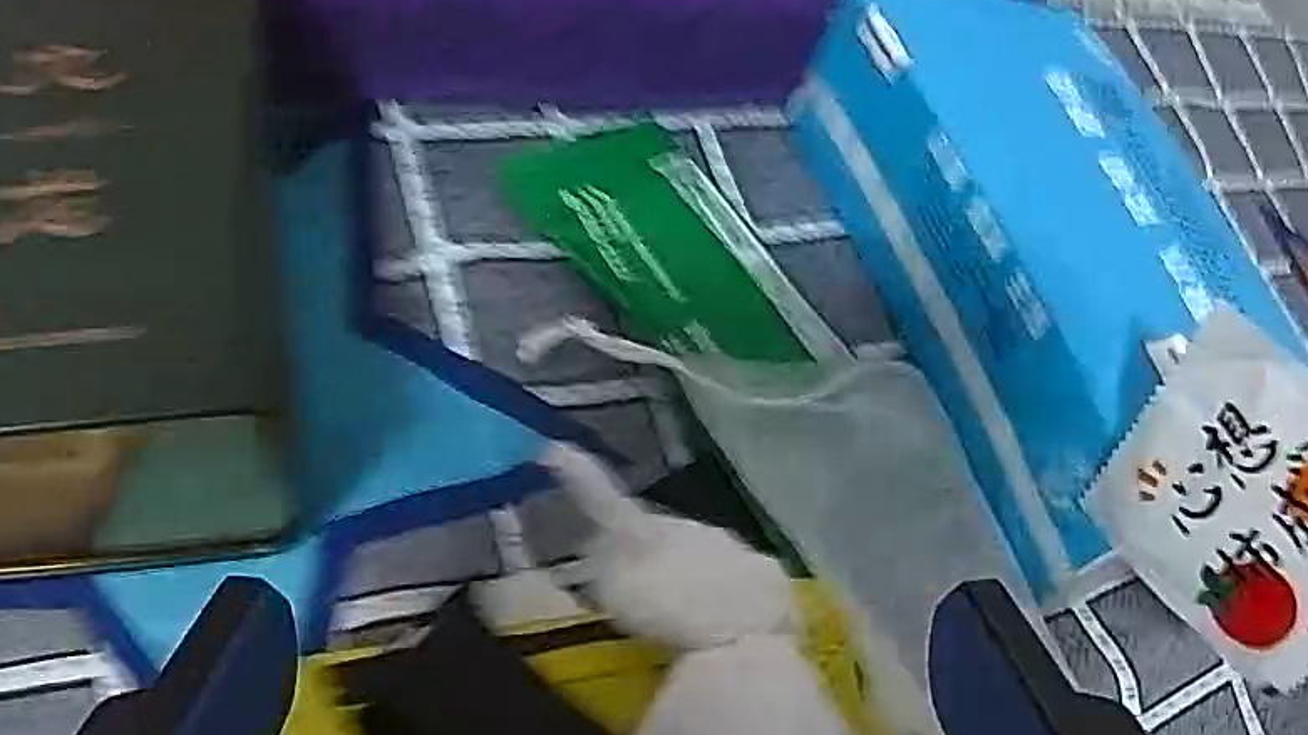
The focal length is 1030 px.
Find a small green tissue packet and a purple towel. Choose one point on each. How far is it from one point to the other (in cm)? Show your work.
Small green tissue packet: at (633, 215), depth ≈ 25.3 cm
Purple towel: at (504, 4), depth ≈ 24.1 cm
Difference across the image ≈ 6.0 cm
Depth difference = 25.3 − 24.1 = 1.2 cm
Distance = √(difference across the image² + depth difference²) = √(6.0² + 1.2²) = 6.1 cm
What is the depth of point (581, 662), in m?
0.16
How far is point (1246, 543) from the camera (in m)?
0.15
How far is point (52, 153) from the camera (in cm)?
15.3
